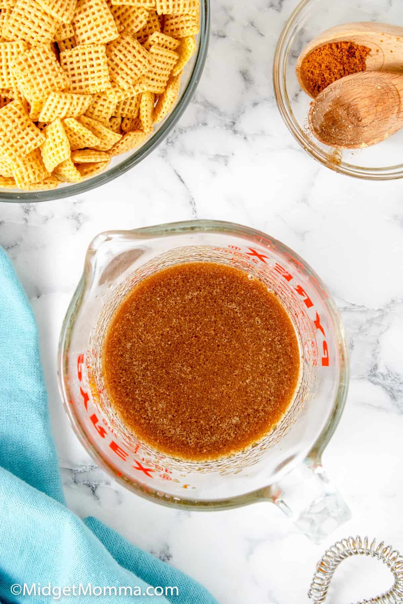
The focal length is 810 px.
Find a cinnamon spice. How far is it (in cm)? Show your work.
Position in the image: (332, 64)
Endpoints: (302, 79), (367, 47)
Apparent size = √((367 - 302)² + (79 - 47)²) = 72 px
Actual size ≈ 3.3 cm
Depth = focal length × actual size / apparent size = 810 × 3.3 / 72 = 37.1 cm
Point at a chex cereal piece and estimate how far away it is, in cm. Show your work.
Position in the image: (39, 73)
Endpoints: (27, 51), (49, 93)
Apparent size = √((49 - 27)² + (93 - 51)²) = 47 px
Actual size ≈ 1.9 cm
Depth = focal length × actual size / apparent size = 810 × 1.9 / 47 = 32.7 cm
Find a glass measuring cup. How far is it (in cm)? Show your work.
Position in the image: (278, 450)
Endpoints: (96, 237), (336, 527)
Apparent size = √((336 - 96)² + (527 - 237)²) = 376 px
Actual size ≈ 16.5 cm
Depth = focal length × actual size / apparent size = 810 × 16.5 / 376 = 35.5 cm
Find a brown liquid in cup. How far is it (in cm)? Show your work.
Position in the image: (200, 360)
Endpoints: (126, 427), (275, 296)
Apparent size = √((275 - 126)² + (427 - 296)²) = 198 px
Actual size ≈ 9.1 cm
Depth = focal length × actual size / apparent size = 810 × 9.1 / 198 = 37.2 cm
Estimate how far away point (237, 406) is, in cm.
36.8
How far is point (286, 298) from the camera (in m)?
0.372
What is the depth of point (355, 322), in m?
0.391
